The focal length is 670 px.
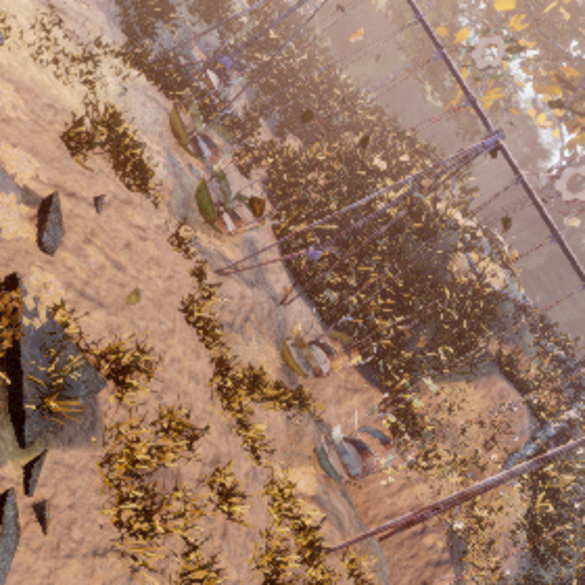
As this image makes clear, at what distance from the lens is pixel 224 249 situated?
53.2 feet

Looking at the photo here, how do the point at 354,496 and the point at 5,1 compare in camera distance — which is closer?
the point at 5,1

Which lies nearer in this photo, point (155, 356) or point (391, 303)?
point (155, 356)

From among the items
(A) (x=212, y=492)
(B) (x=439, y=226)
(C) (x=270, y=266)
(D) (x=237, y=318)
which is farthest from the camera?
(B) (x=439, y=226)

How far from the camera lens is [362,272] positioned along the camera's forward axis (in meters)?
19.7

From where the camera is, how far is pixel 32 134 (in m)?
10.6

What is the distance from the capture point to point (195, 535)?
28.1ft

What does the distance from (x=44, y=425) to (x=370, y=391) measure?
483 inches

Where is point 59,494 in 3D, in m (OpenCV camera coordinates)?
(-2.47, 2.15, 6.99)

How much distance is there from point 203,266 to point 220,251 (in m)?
2.51

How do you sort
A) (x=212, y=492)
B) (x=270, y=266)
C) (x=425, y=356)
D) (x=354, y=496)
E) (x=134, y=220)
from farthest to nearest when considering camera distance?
(x=425, y=356)
(x=270, y=266)
(x=354, y=496)
(x=134, y=220)
(x=212, y=492)

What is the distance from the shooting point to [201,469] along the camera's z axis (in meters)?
9.54

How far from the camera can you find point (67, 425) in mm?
7688

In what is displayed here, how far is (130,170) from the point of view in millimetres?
12725

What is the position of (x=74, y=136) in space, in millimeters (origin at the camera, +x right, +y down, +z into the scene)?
(-3550, -2496, 11197)

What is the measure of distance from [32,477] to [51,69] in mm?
8312

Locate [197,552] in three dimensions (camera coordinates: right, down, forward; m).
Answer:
(-1.22, 3.37, 8.41)

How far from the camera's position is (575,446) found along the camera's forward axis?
11.4 metres

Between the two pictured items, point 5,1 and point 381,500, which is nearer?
point 5,1

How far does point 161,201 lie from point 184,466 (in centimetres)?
613

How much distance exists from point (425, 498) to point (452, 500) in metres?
4.44

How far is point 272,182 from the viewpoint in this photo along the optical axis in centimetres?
2063

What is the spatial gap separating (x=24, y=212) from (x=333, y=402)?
10036mm
